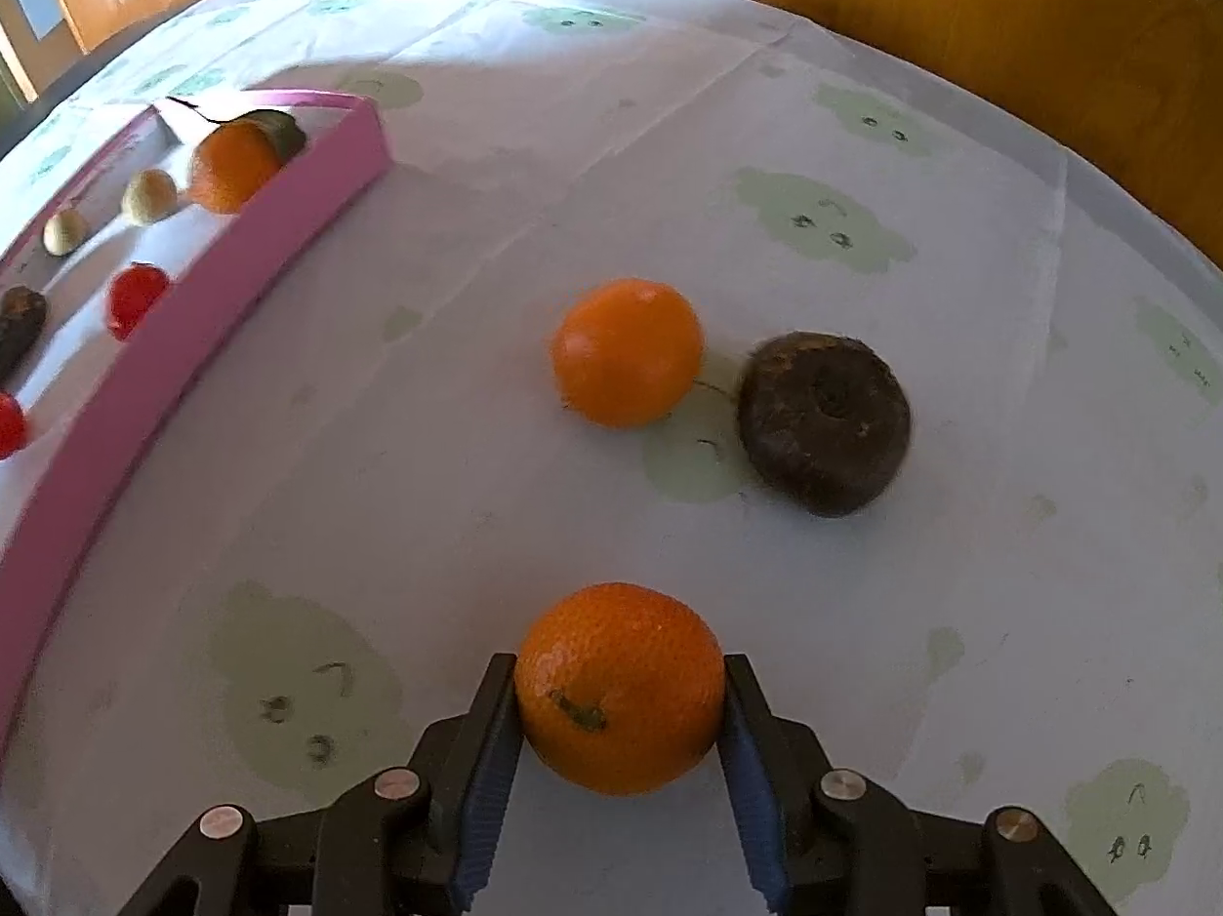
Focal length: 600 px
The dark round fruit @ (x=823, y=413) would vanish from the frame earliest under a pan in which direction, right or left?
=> Left
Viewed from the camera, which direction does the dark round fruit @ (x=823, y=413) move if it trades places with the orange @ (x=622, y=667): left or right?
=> Left
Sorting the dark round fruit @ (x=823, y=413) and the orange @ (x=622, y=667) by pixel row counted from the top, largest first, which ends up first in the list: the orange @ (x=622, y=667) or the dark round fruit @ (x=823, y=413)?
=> The orange
